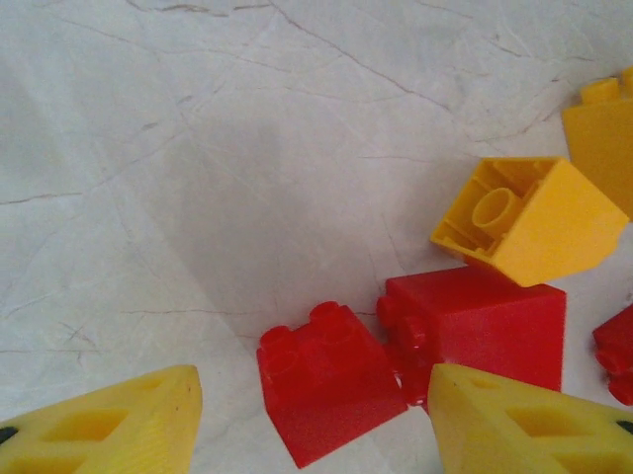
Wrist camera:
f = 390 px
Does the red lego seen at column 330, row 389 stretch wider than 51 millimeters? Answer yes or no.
no
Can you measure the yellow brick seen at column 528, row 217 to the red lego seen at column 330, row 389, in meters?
0.06 meters
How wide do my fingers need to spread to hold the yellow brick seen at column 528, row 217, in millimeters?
41 millimeters
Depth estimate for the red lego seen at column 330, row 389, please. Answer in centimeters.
9 centimeters
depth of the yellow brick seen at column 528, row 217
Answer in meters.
0.09 meters
